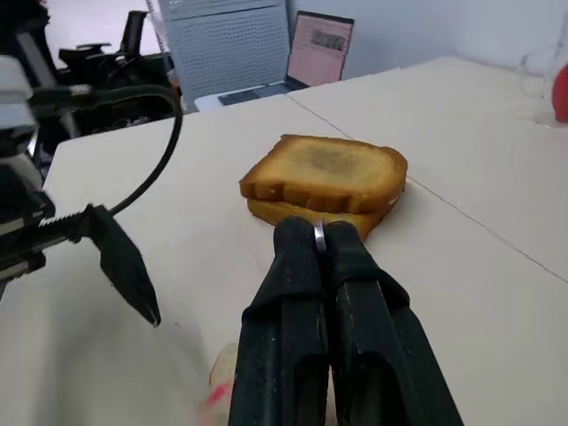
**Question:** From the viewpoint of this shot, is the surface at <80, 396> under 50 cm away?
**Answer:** Yes.

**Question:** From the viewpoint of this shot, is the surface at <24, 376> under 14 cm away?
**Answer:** No.

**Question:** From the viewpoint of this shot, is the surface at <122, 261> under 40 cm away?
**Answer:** Yes.

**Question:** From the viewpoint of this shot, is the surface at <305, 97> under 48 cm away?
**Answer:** No.

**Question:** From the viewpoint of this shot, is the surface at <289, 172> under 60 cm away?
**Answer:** Yes.

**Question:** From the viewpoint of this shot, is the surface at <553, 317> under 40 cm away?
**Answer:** Yes.

